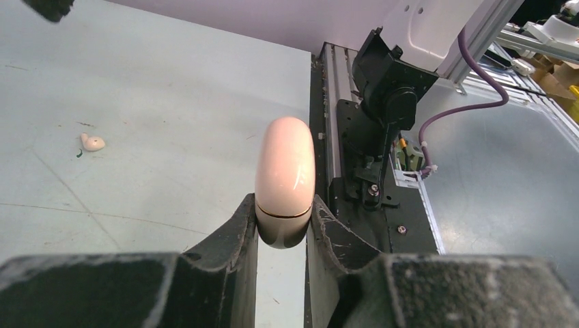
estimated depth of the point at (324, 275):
7.4 centimeters
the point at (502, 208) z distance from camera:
40.6 centimeters
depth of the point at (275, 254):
28.6 centimeters
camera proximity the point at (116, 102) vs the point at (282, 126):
the point at (282, 126)
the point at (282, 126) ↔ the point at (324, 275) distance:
6.4 centimeters
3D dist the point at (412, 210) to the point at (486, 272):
35.0 centimeters
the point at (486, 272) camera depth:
3.4 centimeters
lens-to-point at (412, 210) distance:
35.8 centimeters
